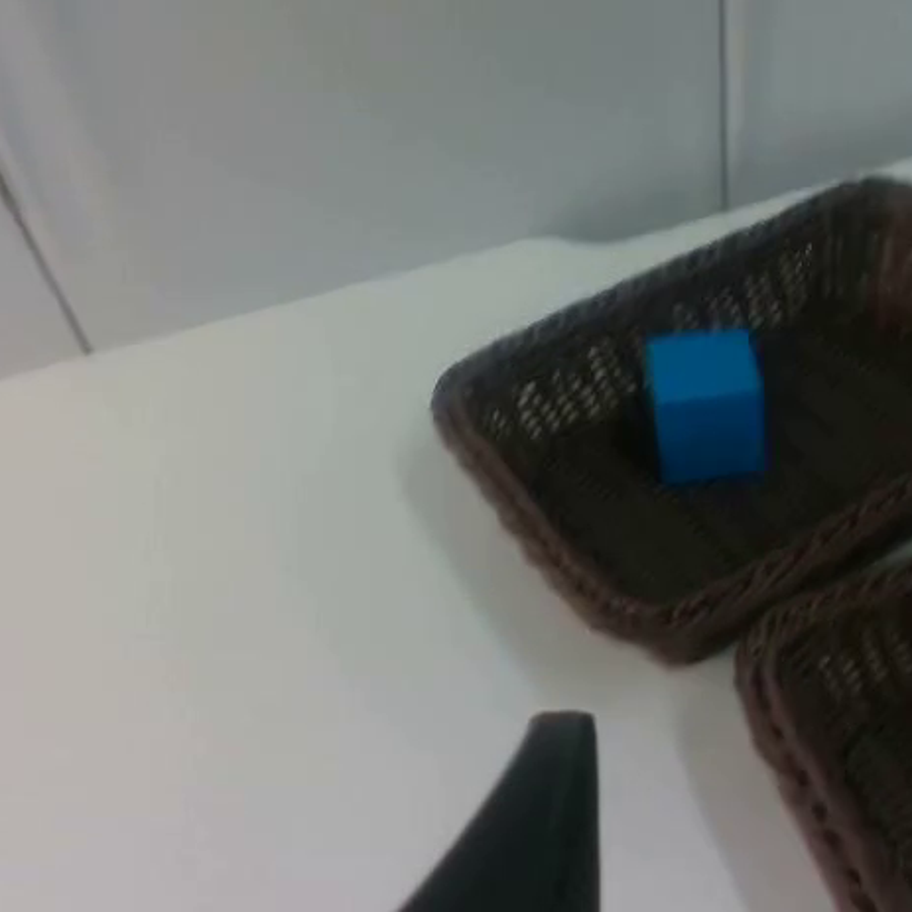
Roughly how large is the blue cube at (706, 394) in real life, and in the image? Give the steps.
True size ≈ 6.8 cm
Endpoints: (697, 333), (718, 475)
Size in the image = √((718 - 697)² + (475 - 333)²) = 144 px
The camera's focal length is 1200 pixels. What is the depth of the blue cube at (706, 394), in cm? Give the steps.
Distance = focal length · true size / size in the image = 1200 · 6.8 / 144 = 56.7 cm
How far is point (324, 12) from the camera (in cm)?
61.0
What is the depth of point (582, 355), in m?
0.59
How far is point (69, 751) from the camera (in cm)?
51.7
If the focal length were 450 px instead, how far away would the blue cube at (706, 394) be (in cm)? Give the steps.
Distance = focal length · true size / size in the image = 450 · 6.8 / 144 = 21.2 cm
